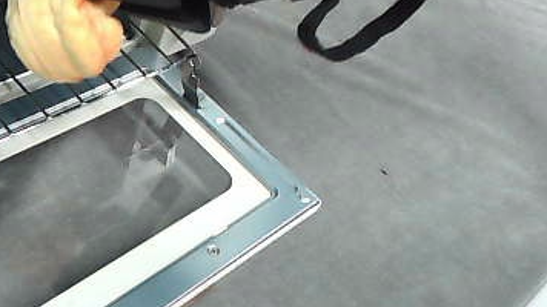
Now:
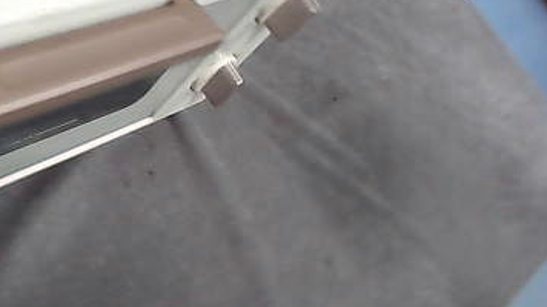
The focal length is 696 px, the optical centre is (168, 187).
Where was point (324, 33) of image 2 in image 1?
out of view
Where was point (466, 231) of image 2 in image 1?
out of view
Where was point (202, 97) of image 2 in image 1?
hidden
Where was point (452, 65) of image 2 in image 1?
out of view
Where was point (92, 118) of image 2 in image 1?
hidden
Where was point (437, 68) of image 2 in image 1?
out of view
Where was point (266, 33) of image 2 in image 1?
out of view
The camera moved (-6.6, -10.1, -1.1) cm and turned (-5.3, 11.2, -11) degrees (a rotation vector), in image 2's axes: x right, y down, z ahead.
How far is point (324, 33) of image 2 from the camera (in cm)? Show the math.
Match in image 1: out of view, so can't triangulate
Depth ≈ 70.8 cm
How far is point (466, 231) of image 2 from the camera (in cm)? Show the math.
Match in image 1: out of view, so can't triangulate
Depth ≈ 67.4 cm
